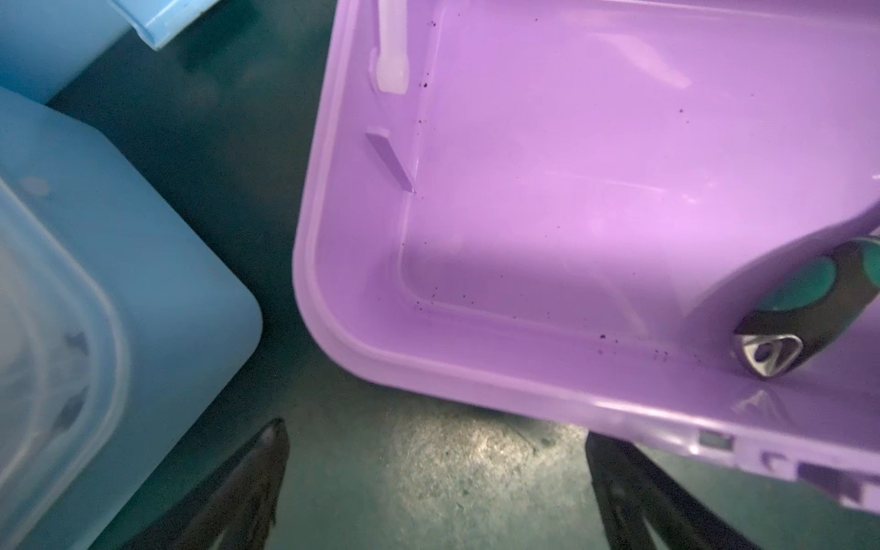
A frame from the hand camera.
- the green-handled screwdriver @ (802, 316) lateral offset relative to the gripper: 133 mm to the right
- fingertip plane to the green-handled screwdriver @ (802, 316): 30 mm
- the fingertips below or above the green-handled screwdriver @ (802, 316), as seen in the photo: Below
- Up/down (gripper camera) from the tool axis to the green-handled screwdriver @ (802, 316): Up
